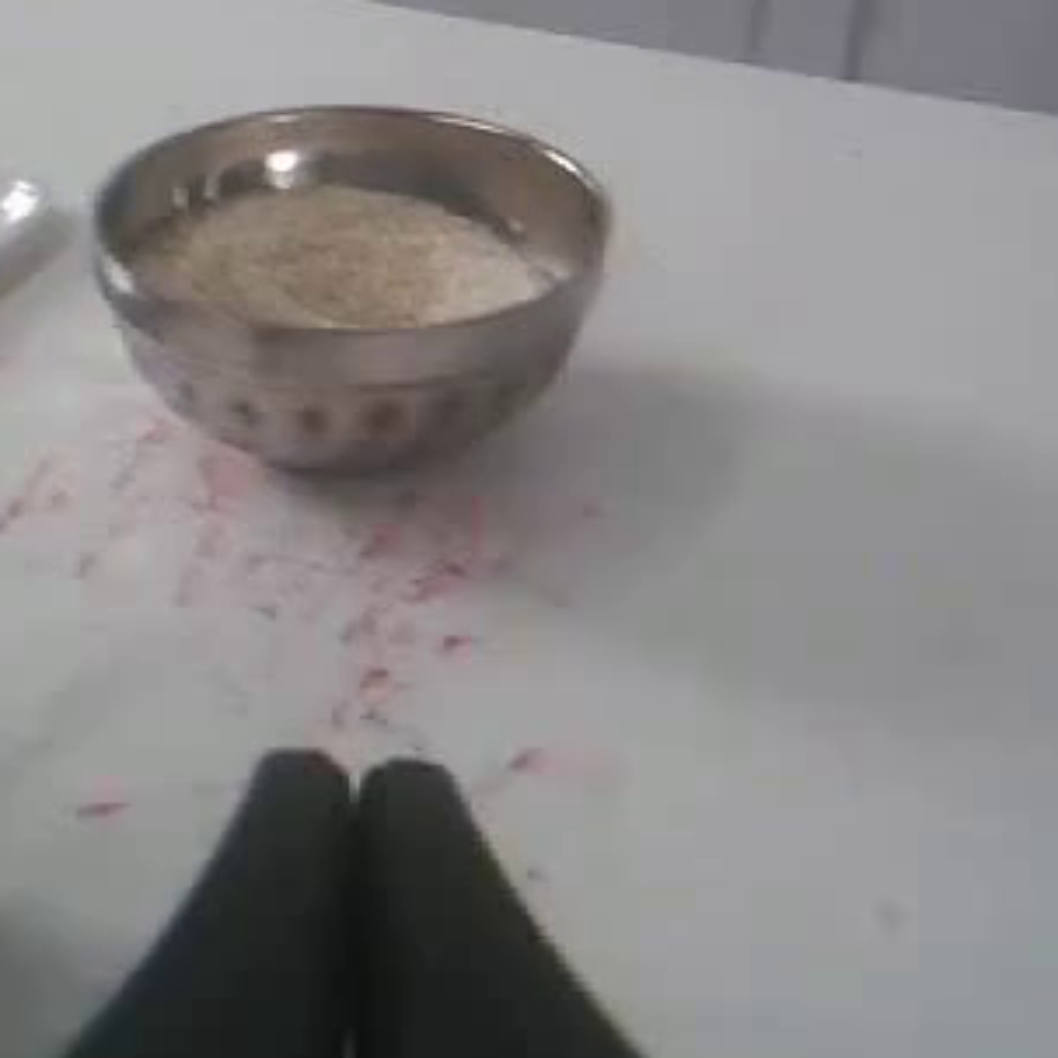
Is the breadth of the bowl located at [326, 399] smaller than 2 in?
nope
